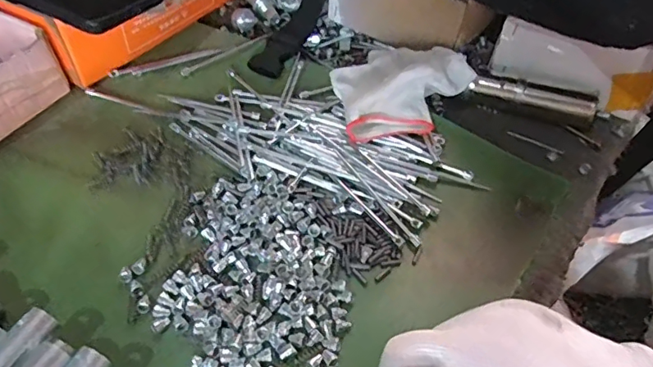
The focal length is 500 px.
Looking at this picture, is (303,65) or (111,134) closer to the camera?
(111,134)

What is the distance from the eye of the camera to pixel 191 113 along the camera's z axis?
39.0 centimetres

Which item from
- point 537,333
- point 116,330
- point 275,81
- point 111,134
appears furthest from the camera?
point 275,81

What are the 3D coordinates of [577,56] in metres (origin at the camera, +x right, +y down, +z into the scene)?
(0.190, -0.096, 0.382)

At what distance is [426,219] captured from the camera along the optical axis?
1.086 ft

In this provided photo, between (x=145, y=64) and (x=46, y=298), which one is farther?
(x=145, y=64)

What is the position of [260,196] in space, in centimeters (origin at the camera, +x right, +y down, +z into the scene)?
(-4.4, 0.9, 33.7)

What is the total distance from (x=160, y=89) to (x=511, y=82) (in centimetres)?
28.2

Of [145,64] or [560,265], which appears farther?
[145,64]

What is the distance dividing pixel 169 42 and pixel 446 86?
0.25m

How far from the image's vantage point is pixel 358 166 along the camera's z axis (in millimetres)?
350

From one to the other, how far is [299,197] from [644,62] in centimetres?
27.3

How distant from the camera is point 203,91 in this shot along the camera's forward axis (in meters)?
0.41

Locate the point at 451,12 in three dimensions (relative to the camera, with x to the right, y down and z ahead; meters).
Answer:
(0.099, -0.135, 0.397)

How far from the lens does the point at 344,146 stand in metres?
0.36

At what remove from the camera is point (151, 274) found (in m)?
0.30

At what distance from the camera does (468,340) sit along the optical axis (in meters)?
0.21

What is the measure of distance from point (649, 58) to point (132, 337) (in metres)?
0.40

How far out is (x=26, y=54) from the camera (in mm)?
358

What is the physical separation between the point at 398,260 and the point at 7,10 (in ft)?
1.11

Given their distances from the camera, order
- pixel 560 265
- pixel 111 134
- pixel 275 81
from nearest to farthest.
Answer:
pixel 560 265
pixel 111 134
pixel 275 81

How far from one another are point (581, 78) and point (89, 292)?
384 mm

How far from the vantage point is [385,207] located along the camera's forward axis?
333 millimetres
